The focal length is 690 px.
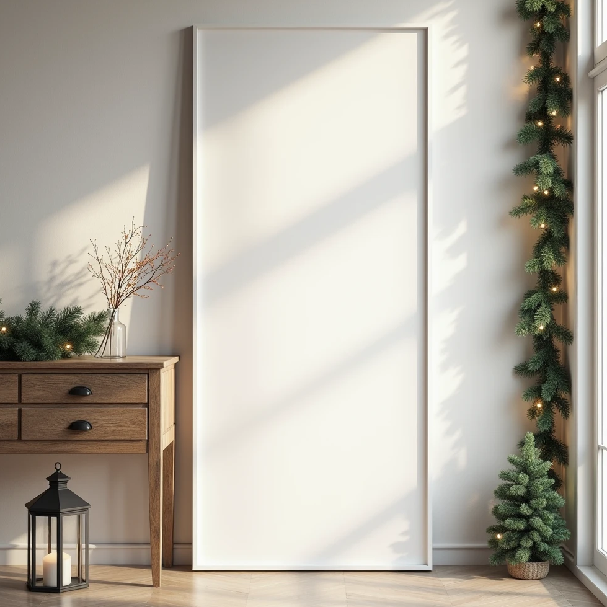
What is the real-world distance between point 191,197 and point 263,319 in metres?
0.63

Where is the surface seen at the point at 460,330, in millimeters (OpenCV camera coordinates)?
(692, 120, 3029)

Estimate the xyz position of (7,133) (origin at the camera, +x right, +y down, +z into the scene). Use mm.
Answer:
(-1306, -748, 3035)

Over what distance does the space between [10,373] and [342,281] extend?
1.38 meters

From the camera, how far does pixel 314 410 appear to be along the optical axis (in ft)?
9.68

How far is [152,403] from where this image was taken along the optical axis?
8.60 feet

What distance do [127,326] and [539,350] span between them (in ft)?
5.90

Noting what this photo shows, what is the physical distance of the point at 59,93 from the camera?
9.94 feet

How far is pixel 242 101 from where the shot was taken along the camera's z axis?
117 inches

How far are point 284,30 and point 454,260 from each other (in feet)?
4.07

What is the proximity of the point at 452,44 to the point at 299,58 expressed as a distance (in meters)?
0.68

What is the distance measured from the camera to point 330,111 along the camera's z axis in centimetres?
298

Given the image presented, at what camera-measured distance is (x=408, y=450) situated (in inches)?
116

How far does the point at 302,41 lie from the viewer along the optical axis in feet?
9.80

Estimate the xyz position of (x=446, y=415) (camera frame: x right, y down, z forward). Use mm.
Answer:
(626, 493, 3023)

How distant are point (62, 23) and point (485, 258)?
2.12 metres

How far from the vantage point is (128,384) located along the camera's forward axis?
8.63 ft

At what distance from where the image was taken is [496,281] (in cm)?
304
